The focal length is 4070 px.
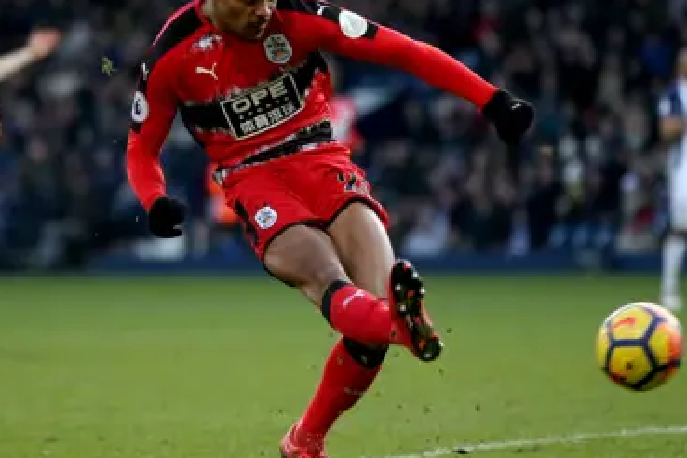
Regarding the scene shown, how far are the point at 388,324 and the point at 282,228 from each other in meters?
1.13

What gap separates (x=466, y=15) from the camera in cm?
5581

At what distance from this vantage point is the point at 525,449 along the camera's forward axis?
1747cm

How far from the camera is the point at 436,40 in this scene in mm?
55550

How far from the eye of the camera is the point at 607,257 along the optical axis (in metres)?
51.2

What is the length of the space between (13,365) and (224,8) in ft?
45.1

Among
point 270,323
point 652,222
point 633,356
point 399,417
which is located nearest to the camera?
point 633,356

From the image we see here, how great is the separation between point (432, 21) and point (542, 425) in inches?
1441

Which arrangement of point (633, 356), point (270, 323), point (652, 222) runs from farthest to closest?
point (652, 222) > point (270, 323) > point (633, 356)

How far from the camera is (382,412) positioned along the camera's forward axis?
69.7ft

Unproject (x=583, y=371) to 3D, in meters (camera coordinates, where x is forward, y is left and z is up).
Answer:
(25.68, -1.51, -0.90)

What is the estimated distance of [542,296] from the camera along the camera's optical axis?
42.3m

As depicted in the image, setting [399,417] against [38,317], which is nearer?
[399,417]

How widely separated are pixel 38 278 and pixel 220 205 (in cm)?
269

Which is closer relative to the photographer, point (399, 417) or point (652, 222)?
point (399, 417)

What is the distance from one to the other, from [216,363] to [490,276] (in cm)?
2360

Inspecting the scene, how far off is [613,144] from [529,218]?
5.25 ft

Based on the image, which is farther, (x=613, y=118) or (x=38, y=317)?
(x=613, y=118)

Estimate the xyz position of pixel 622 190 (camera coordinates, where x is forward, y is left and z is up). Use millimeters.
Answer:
(51000, -3489, 477)

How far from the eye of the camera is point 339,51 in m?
14.8

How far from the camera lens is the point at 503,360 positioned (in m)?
27.6

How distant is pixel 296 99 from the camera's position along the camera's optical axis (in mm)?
15081

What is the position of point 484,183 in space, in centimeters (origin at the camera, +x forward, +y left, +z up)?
(5255, -182, 59)
